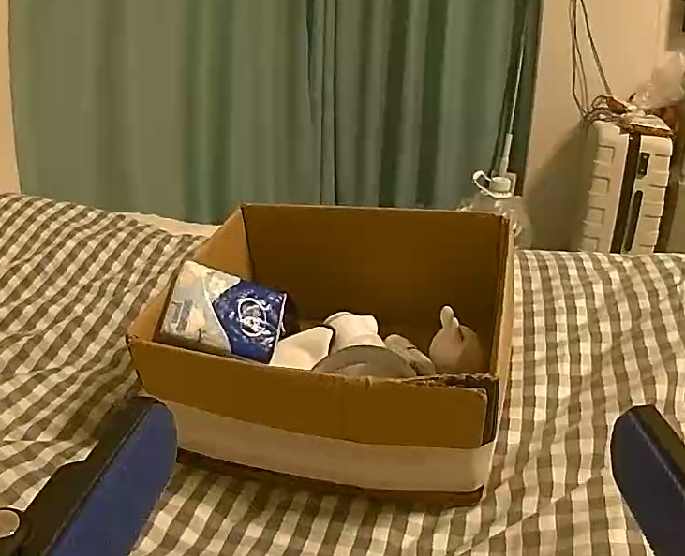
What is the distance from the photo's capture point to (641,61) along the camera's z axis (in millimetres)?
1934

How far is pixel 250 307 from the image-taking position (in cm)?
38.0

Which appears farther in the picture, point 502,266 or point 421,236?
point 421,236

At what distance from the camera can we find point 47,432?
0.368m

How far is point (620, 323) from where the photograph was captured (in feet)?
1.438

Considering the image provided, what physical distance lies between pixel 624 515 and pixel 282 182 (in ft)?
6.931

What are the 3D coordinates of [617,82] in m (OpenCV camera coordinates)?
(1.081, -0.770, 2.004)

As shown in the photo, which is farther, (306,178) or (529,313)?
(306,178)

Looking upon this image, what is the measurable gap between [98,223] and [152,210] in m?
0.863

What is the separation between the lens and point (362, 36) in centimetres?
230.6

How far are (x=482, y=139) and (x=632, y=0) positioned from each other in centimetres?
86.9

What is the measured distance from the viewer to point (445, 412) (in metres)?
0.294

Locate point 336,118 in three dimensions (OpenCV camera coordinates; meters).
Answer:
(-0.031, -0.696, 2.462)

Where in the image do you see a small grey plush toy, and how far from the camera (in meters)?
(454,343), 0.381 meters

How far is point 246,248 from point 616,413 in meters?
0.324

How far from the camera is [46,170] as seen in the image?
1.064 meters

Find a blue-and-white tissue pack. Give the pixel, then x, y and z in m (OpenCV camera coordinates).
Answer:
[229, 314], at (-0.074, 0.024, 0.370)

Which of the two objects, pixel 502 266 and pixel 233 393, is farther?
pixel 502 266

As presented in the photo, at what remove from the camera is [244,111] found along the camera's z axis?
6.050 ft
